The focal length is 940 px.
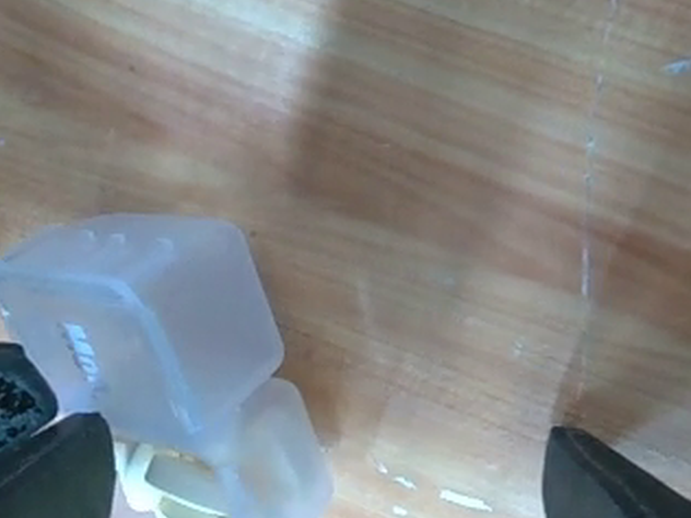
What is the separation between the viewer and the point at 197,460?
141mm

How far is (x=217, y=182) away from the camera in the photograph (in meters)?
0.14

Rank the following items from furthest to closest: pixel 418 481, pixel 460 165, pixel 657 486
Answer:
1. pixel 418 481
2. pixel 460 165
3. pixel 657 486

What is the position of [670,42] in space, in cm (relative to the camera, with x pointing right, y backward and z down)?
(3.9, -11.3, -2.6)

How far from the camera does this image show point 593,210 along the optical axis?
12.7cm

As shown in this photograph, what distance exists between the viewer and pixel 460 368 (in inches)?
5.80

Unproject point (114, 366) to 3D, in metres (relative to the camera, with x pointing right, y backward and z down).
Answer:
(-0.034, -0.137, 0.016)

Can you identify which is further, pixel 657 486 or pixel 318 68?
pixel 318 68

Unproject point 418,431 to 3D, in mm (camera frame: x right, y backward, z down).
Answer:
(13, -157, 29)

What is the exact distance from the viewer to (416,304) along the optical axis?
14.4 cm

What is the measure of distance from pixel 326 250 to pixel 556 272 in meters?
0.04

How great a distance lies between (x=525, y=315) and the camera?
0.454ft

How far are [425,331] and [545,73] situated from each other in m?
0.04

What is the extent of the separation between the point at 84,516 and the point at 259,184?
0.06m

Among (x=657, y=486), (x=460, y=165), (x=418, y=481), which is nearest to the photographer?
(x=657, y=486)

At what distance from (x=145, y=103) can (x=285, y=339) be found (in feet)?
0.14

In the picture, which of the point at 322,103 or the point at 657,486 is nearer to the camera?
the point at 657,486

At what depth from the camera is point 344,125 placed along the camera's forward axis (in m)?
0.13

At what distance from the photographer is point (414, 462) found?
0.528 ft

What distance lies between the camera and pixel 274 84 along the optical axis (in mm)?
134

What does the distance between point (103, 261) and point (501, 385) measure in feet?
0.21
